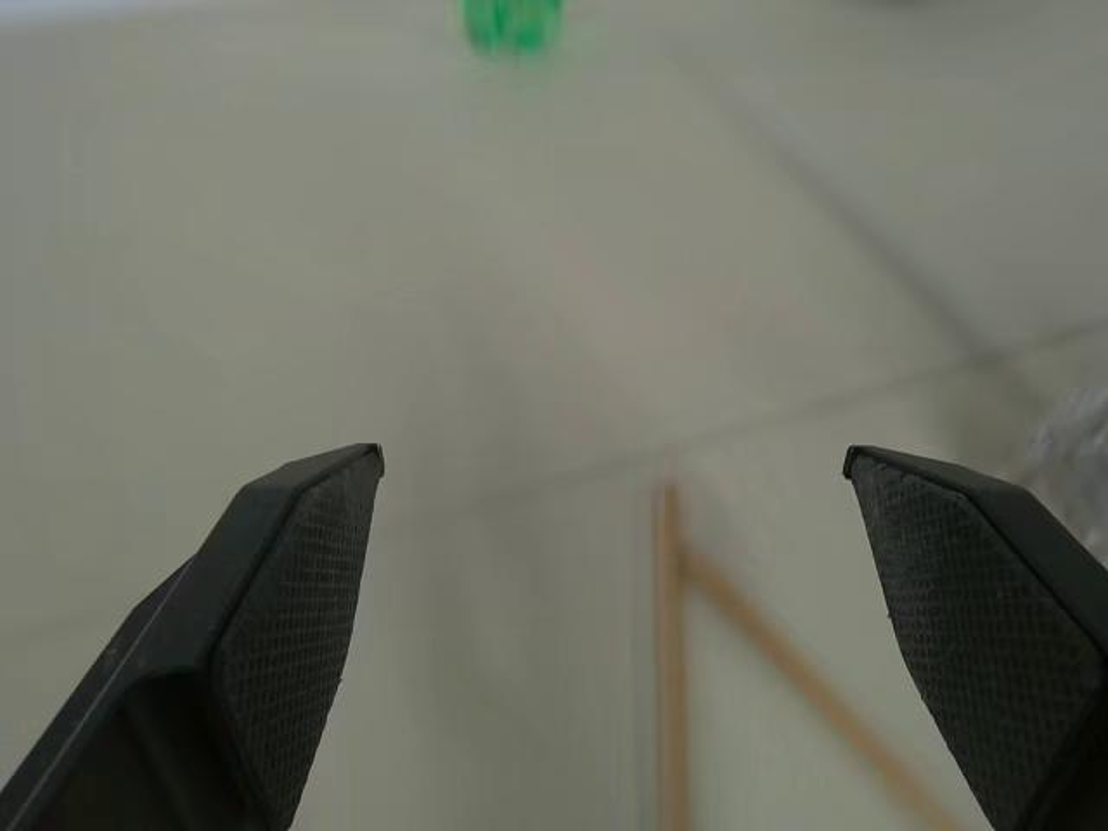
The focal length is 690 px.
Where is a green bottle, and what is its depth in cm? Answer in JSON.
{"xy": [516, 26], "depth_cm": 42.3}
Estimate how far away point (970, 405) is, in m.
0.29
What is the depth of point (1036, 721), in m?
0.06
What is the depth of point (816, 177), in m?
0.38
